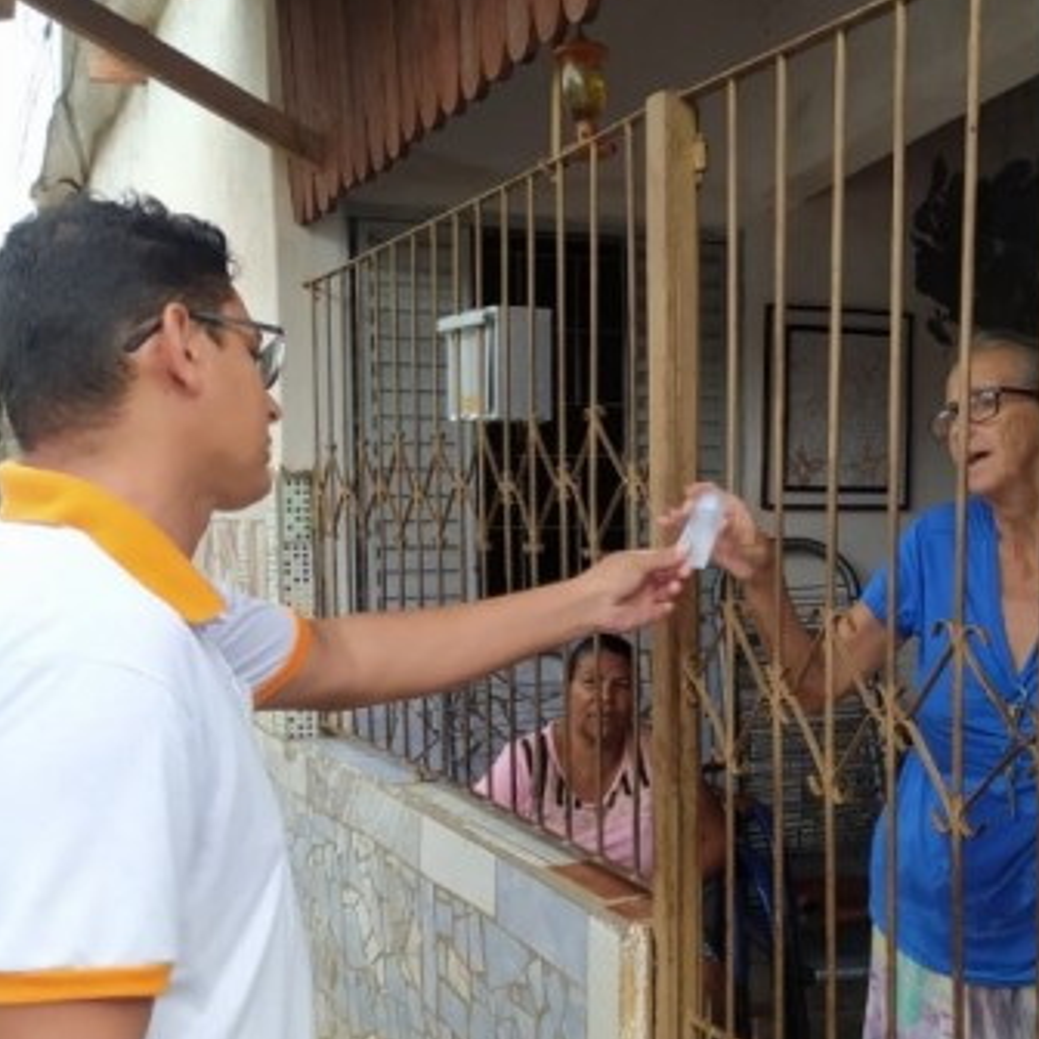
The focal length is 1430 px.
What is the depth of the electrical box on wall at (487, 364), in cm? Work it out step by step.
Edges: (494, 306), (494, 423)
Real size ≈ 22.8 cm
Size in pixels = 423 − 306 = 117 px
Distance = focal length × real size ÷ size in pixels = 1430 × 22.8 ÷ 117 = 278.7 cm
